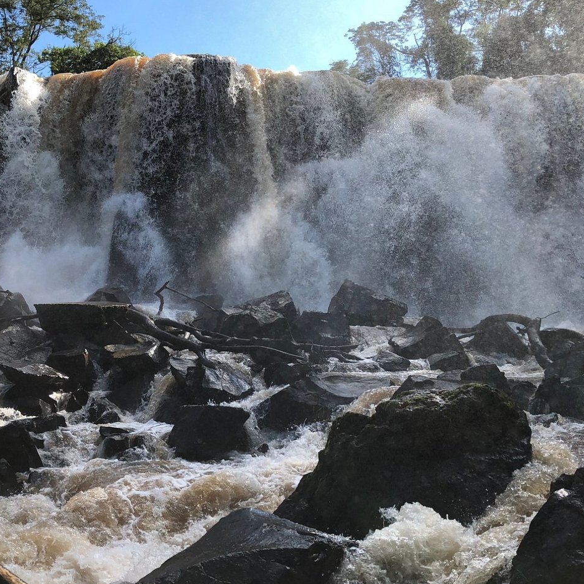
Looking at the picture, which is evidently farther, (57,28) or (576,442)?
(57,28)

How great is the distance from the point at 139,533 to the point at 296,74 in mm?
15398

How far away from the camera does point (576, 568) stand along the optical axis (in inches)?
116

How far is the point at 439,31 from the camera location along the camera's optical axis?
4288 centimetres

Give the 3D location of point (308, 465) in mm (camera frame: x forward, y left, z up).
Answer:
(6326, -163, -1676)

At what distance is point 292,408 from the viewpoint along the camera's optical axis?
305 inches

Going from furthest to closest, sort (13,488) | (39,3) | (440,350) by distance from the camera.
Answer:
(39,3), (440,350), (13,488)

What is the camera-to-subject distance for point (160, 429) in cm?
773

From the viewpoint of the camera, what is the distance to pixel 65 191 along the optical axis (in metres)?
18.0

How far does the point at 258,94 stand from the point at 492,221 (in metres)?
7.17

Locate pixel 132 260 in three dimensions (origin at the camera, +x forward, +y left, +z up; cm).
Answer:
(1678, 409, 81)

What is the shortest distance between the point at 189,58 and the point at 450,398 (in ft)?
47.4

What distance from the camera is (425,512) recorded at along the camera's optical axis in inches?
165

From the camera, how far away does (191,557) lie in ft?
11.5

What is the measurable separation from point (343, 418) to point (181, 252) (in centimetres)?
1261

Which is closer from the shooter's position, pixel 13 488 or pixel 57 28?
pixel 13 488

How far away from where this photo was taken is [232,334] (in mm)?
10834

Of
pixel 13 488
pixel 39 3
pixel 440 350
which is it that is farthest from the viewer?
pixel 39 3

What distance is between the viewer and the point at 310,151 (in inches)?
727

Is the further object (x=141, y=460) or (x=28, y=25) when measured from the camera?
(x=28, y=25)

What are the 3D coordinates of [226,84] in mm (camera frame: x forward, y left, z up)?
(17197, 1714, 5396)

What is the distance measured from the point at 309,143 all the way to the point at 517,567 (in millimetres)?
16242

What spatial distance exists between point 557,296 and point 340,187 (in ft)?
21.2
